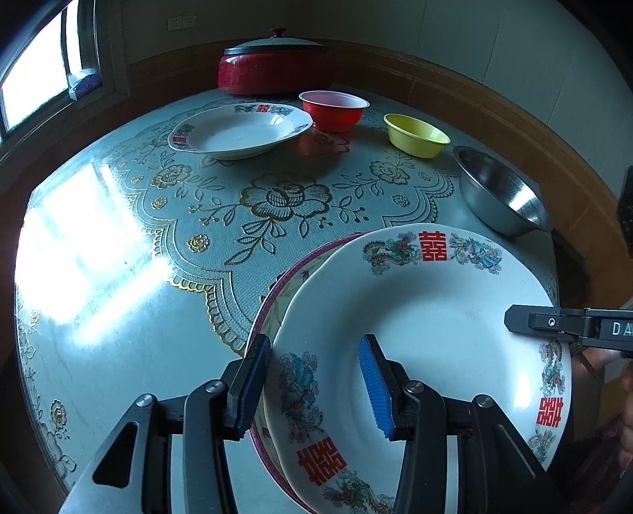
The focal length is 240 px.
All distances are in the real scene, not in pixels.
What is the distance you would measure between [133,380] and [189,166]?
10.32 inches

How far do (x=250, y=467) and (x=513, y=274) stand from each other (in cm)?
20.7

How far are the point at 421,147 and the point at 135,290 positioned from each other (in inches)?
15.63

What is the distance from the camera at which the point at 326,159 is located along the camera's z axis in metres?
0.289

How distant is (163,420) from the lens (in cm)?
5.7

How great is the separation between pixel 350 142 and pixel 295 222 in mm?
202

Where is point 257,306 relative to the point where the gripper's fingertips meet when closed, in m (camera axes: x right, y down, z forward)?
(-0.040, -0.013, 0.037)

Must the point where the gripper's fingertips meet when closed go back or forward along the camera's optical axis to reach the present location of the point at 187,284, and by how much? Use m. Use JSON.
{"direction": "forward", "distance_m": 0.040}

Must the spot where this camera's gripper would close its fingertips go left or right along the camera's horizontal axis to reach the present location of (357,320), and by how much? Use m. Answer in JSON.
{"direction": "right", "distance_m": 0.022}

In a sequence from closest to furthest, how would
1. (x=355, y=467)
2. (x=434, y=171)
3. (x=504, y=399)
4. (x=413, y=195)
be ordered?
(x=355, y=467), (x=504, y=399), (x=413, y=195), (x=434, y=171)

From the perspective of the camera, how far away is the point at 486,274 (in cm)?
13.5

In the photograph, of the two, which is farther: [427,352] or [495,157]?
[495,157]

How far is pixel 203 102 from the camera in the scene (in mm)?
449

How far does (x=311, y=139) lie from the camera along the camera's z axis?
12.64 inches

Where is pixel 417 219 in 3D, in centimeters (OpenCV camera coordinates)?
(10.9, -5.9, 23.8)

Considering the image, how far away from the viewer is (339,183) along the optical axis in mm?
259

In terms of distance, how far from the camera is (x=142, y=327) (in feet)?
0.478

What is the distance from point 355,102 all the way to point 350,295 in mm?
392

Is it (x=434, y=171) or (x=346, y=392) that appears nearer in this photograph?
(x=346, y=392)

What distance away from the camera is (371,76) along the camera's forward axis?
1006 millimetres

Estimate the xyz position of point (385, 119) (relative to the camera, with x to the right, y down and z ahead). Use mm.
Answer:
(109, -240, 310)

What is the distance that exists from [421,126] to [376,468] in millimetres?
473

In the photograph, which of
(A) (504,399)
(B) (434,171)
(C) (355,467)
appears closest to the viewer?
(C) (355,467)

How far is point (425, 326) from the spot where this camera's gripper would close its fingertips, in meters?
0.065

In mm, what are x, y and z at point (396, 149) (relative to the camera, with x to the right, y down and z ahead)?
(130, -200, 336)

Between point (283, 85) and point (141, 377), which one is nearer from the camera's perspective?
point (141, 377)

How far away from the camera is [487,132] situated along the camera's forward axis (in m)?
0.838
